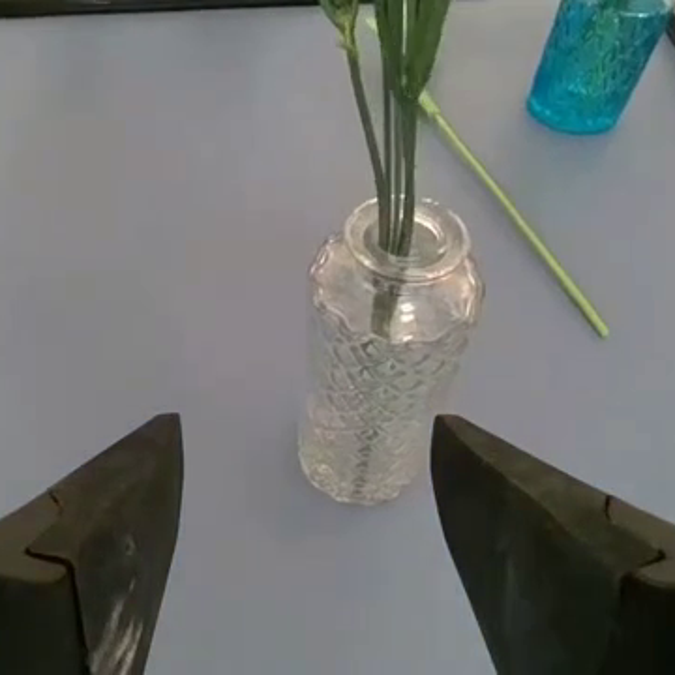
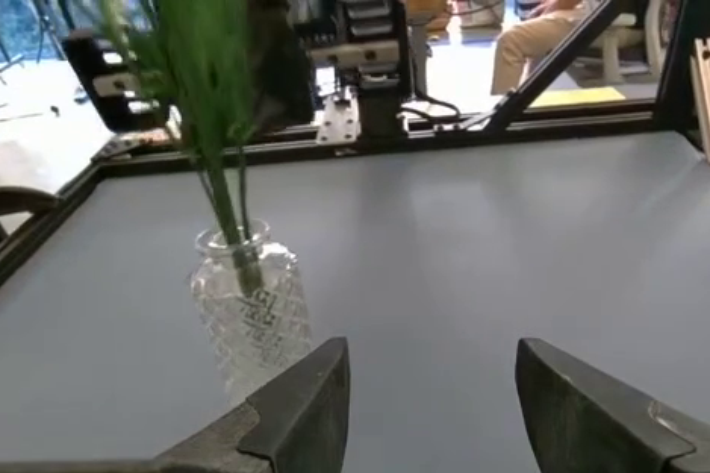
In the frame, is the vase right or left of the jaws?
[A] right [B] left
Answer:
[B] left
